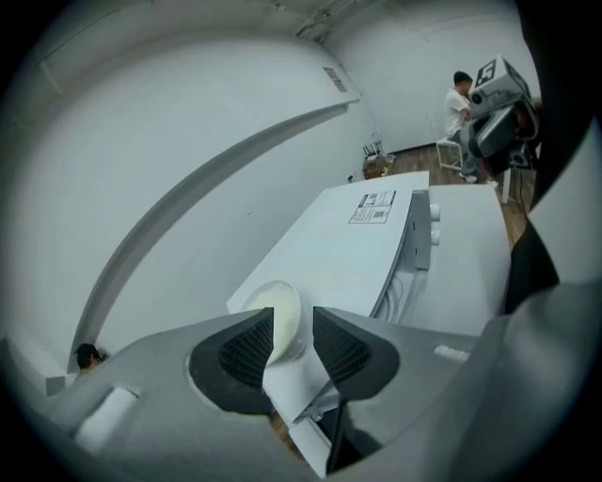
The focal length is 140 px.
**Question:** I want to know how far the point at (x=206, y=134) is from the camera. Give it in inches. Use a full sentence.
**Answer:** Seen from the camera, the point at (x=206, y=134) lies at a depth of 30.2 inches.

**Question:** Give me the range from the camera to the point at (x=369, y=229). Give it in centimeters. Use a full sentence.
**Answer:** The point at (x=369, y=229) lies at roughly 21.0 centimeters from the camera.

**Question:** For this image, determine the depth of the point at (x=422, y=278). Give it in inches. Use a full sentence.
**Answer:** The range from the camera to the point at (x=422, y=278) is 12.2 inches.

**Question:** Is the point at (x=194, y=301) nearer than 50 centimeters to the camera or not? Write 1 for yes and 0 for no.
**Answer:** 0

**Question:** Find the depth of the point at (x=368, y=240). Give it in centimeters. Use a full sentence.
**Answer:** The estimated depth of the point at (x=368, y=240) from the camera is 19.6 centimeters.

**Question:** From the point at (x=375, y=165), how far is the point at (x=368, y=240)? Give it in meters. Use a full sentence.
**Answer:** The direct distance between the point at (x=375, y=165) and the point at (x=368, y=240) works out to 2.670 meters.

